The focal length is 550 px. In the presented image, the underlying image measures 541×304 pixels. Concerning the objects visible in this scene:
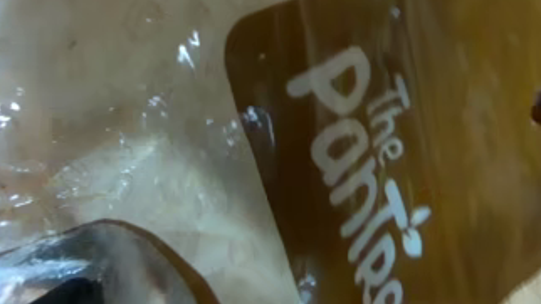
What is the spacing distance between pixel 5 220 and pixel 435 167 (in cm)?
8.2

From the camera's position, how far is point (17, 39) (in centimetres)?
10.0

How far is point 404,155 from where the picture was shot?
0.335 feet

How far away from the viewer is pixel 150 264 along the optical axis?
4.31 inches

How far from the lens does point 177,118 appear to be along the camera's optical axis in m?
0.103

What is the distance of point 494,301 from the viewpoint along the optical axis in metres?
0.113

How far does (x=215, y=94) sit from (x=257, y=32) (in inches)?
0.55

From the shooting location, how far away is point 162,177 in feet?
0.348

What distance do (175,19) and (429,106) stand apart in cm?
4.9

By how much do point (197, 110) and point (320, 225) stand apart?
0.032 meters

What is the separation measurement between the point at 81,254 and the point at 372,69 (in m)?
0.065

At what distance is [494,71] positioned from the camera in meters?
0.098

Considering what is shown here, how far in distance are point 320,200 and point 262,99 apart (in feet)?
0.073

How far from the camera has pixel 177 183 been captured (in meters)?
0.106

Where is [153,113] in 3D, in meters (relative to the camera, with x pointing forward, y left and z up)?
(0.103, 0.021, 0.007)

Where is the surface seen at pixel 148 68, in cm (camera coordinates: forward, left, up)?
(10.1, 2.2, 1.5)

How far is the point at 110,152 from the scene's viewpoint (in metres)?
0.106

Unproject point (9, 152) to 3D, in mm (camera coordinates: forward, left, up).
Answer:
(106, 48, 0)
